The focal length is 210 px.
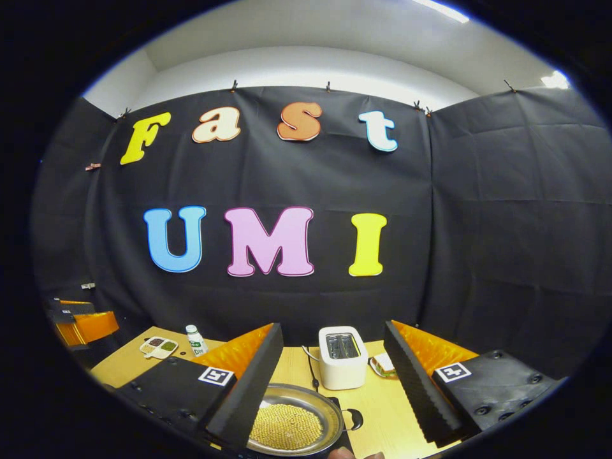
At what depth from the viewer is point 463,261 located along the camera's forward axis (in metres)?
0.750

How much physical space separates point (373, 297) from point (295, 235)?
49.9 centimetres

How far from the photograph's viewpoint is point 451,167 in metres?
0.865

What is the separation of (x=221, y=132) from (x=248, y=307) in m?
0.966

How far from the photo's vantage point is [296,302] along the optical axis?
2.842 feet

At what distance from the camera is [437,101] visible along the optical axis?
108.5cm

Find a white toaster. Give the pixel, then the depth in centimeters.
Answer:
(342, 357), 44.4 centimeters

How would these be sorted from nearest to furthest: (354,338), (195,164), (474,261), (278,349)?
(278,349), (354,338), (474,261), (195,164)

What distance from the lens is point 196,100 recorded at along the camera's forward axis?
2.819ft

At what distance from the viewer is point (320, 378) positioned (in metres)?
0.500

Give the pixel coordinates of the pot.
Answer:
[291,424]

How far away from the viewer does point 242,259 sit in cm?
85.8

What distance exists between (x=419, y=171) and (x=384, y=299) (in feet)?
2.634

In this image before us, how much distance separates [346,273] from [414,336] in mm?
817

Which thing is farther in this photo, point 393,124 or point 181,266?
point 393,124

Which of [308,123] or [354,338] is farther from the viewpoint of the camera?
[308,123]

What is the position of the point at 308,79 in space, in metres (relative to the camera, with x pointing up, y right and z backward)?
(1.161, -0.026, -1.046)

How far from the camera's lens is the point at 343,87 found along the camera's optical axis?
1043 mm

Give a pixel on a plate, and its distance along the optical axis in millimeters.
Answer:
(382, 364), 484 millimeters

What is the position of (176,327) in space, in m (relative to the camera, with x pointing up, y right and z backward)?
(-0.553, -0.687, -0.790)
